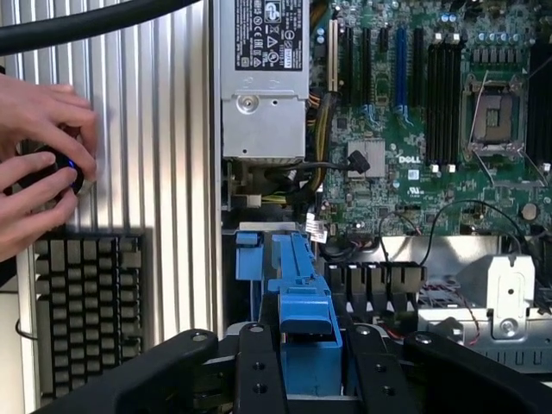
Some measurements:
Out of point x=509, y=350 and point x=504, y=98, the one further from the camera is point x=504, y=98.
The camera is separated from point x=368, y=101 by 392 mm.
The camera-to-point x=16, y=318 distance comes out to 548 mm.
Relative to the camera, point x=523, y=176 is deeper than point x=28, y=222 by 71 mm.
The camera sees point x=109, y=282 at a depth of 389 mm.
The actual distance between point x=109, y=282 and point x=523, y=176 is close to 516 mm.
